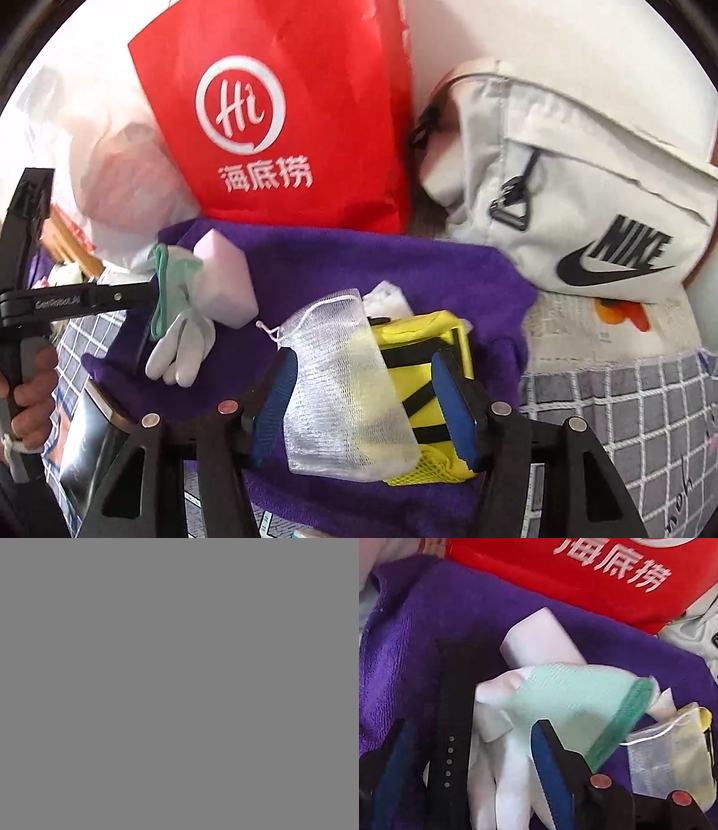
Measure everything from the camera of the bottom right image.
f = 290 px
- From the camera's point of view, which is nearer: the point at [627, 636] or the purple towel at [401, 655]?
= purple towel at [401, 655]
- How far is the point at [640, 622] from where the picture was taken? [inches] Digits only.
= 10.1
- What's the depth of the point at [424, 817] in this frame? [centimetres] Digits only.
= 12.6
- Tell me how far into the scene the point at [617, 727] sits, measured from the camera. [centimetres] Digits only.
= 13.6
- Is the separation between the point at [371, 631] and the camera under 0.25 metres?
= Yes.
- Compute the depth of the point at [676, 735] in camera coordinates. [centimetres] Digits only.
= 22.8
